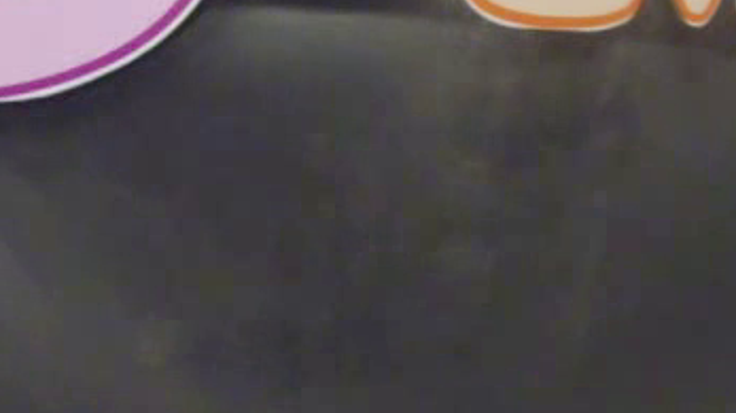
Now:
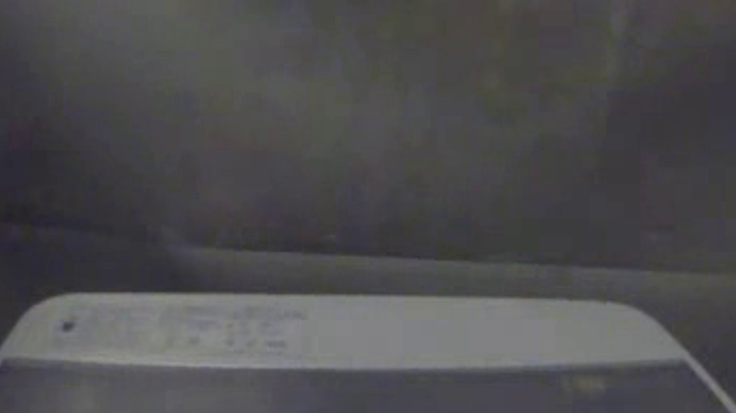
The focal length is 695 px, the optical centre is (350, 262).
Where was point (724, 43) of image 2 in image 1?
[708, 256]
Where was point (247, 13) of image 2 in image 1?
[133, 307]
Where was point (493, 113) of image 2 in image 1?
[445, 389]
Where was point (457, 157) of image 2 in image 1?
out of view
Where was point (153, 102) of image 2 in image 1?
out of view
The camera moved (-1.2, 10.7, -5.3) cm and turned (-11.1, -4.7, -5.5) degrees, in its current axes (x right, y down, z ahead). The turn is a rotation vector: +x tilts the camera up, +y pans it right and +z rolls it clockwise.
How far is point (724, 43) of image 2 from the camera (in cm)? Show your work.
In image 1: (708, 256)
Lens distortion: too large to triangulate
Depth by eye ≈ 36.2 cm
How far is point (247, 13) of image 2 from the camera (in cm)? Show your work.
In image 1: (133, 307)
Lens distortion: too large to triangulate
Depth by eye ≈ 33.7 cm
